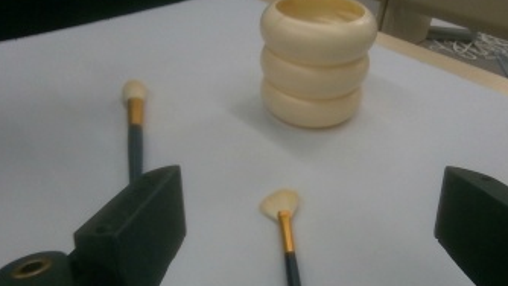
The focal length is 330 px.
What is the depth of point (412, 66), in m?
0.43
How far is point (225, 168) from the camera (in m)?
0.28
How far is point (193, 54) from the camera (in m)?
0.43
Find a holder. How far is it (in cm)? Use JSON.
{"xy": [318, 60], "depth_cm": 26.6}
